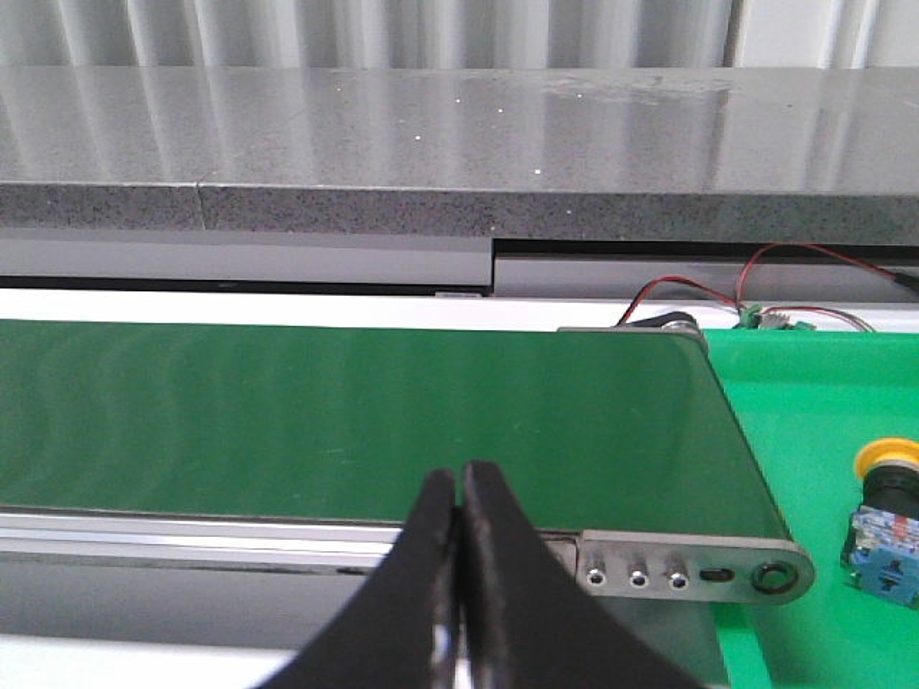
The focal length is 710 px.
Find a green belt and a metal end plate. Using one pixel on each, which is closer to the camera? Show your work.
Green belt: at (359, 416), depth ≈ 31.9 cm
Metal end plate: at (689, 567), depth ≈ 25.2 cm
Depths: 25.2 < 31.9
Closer: metal end plate
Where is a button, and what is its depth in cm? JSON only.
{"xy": [885, 520], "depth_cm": 31.1}
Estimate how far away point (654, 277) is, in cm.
56.2
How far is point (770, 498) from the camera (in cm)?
27.1
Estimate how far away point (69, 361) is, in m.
0.362
